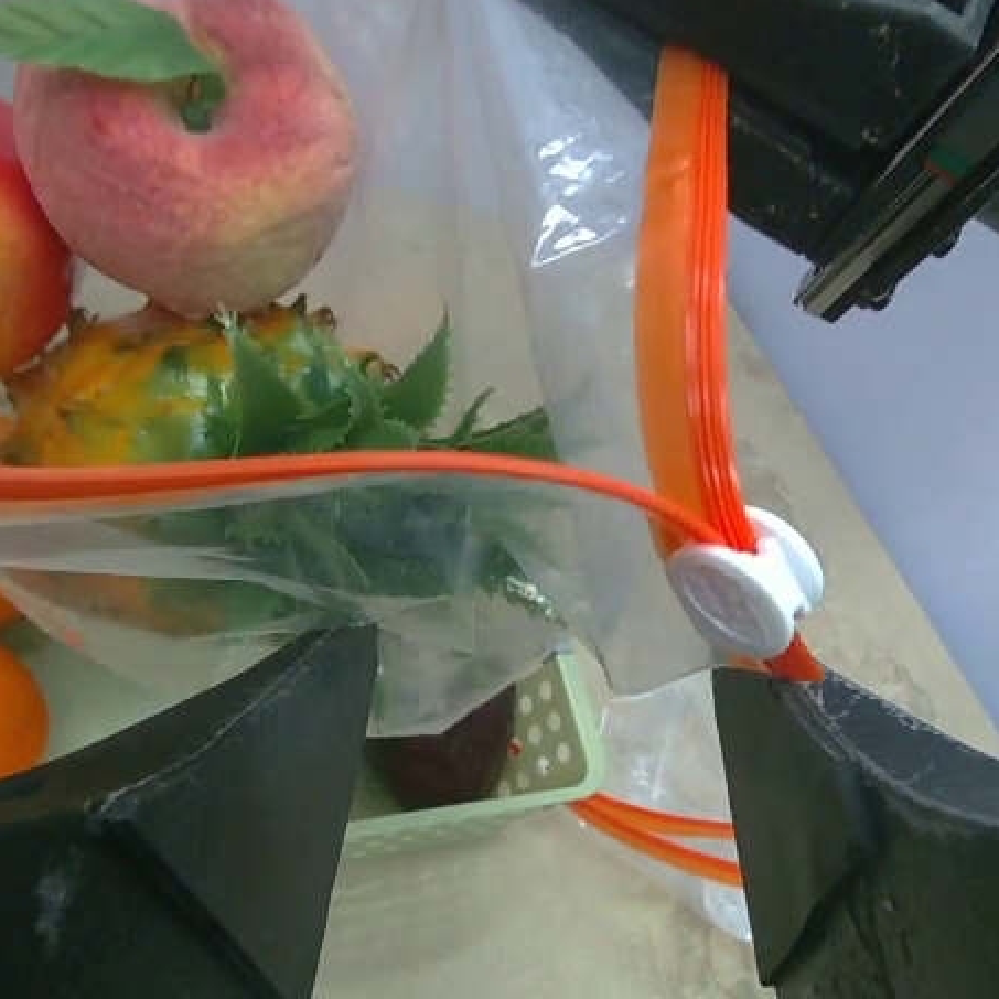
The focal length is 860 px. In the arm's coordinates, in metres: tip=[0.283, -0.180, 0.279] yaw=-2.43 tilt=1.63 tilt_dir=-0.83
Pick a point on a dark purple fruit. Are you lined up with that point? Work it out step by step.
Dark purple fruit: at (428, 768)
Spot straight below the gripper: (158, 996)
Offset right in the picture ~ 0.063 m
Offset up in the picture ~ 0.076 m
Picture right, in the arm's axes = (cos(yaw), sin(yaw)) = (cos(-2.43), sin(-2.43)) = (-0.757, -0.653)
Picture up, in the arm's axes = (-sin(yaw), cos(yaw)) = (0.653, -0.757)
Move = offset right * picture right + offset up * picture up = 0.063 * (-0.757, -0.653) + 0.076 * (0.653, -0.757) = (0.002, -0.099) m
Goal = tip + move = (0.283, -0.180) + (0.002, -0.099) = (0.285, -0.279) m
Length of the move = sqrt(0.002**2 + (-0.099)**2) = 0.099 m
Lined up (within 0.02 m)? 0.099 >= 0.02, so no
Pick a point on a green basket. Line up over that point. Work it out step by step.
Green basket: at (556, 768)
Spot straight below the gripper: (158, 996)
Offset right in the picture ~ 0.119 m
Offset up in the picture ~ 0.089 m
Picture right, in the arm's axes = (cos(yaw), sin(yaw)) = (cos(-2.43), sin(-2.43)) = (-0.757, -0.653)
Picture up, in the arm's axes = (-sin(yaw), cos(yaw)) = (0.653, -0.757)
Move = offset right * picture right + offset up * picture up = 0.119 * (-0.757, -0.653) + 0.089 * (0.653, -0.757) = (-0.032, -0.145) m
Goal = tip + move = (0.283, -0.180) + (-0.032, -0.145) = (0.251, -0.325) m
Length of the move = sqrt((-0.032)**2 + (-0.145)**2) = 0.148 m
Lined up already (within 0.02 m)? 0.148 >= 0.02, so no
